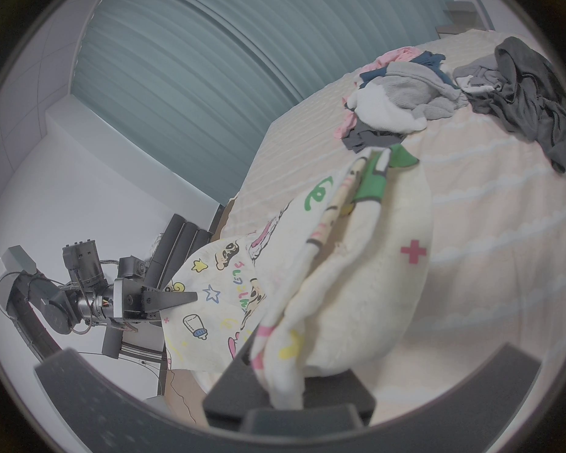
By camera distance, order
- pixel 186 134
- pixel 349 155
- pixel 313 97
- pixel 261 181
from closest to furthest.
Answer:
pixel 349 155, pixel 261 181, pixel 313 97, pixel 186 134

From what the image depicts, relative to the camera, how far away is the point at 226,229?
1.948 ft

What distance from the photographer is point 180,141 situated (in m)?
1.36

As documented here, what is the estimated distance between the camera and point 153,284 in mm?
1232

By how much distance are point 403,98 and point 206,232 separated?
209.2cm

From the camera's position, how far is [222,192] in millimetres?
2029

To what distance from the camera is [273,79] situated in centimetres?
91.4

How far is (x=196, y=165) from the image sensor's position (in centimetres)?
163.4

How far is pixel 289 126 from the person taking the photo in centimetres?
75.1

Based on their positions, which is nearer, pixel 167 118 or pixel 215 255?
pixel 215 255

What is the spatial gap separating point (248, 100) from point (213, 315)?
1478 millimetres

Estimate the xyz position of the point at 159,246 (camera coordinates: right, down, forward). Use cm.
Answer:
(-130.2, 21.2, 139.5)

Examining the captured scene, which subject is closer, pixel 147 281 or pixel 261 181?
pixel 261 181

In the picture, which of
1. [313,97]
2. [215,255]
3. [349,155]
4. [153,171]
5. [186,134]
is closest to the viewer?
[215,255]

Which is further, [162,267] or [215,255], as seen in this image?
[162,267]

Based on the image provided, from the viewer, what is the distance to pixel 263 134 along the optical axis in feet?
4.43

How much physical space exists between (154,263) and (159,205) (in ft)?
2.14

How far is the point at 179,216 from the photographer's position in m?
1.67

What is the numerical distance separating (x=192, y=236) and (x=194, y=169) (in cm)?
80.3

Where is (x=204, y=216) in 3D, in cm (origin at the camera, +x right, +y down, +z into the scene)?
(-102.4, -12.4, 192.5)

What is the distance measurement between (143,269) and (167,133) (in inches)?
55.20

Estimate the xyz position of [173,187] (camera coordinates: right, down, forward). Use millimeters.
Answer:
(-1324, -468, 1637)

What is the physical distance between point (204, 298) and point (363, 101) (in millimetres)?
451
